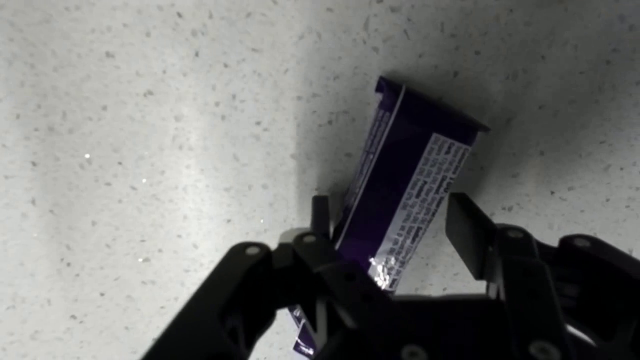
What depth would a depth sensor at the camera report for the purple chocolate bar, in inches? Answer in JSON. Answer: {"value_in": 6}
